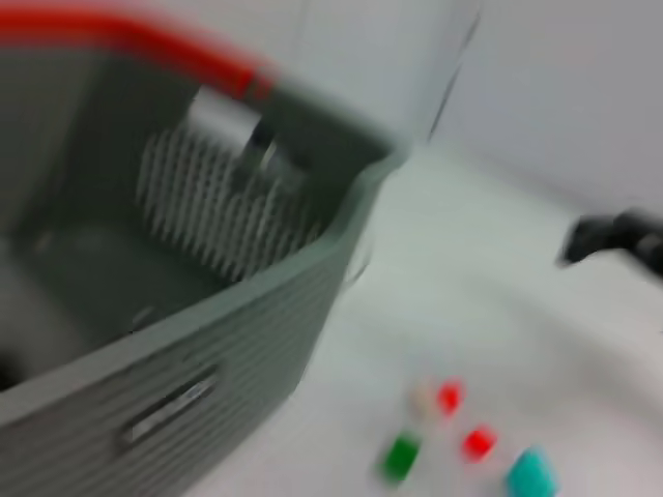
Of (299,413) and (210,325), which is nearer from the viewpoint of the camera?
(210,325)

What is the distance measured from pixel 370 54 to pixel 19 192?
1.479 feet

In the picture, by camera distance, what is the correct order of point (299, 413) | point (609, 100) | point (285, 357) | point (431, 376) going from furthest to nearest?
point (609, 100)
point (431, 376)
point (299, 413)
point (285, 357)

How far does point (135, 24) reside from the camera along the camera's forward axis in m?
0.447

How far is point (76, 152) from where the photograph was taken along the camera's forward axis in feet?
1.564

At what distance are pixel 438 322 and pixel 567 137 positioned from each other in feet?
1.573

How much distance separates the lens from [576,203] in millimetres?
940

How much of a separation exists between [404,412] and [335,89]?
417 mm

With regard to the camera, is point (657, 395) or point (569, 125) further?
point (569, 125)

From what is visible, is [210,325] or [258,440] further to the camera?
[258,440]

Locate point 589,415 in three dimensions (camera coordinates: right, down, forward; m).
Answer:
(0.218, 0.135, 0.525)

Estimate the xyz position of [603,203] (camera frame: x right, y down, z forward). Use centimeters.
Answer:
(40.3, -7.1, 92.1)

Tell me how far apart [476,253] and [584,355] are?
17.2 cm

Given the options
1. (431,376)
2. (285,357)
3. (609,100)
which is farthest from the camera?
(609,100)

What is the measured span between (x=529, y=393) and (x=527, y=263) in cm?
24.7

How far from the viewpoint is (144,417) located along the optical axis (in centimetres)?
25.7

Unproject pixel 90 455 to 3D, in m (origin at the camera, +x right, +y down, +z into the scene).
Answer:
(-0.088, 0.077, 0.240)

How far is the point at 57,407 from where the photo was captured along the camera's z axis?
210 mm

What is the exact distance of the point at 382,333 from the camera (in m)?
0.536

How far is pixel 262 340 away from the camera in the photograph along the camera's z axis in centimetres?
31.7

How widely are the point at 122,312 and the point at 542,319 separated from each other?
1.330ft

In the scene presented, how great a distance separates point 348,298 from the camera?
0.566 metres

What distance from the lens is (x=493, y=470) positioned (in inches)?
17.35
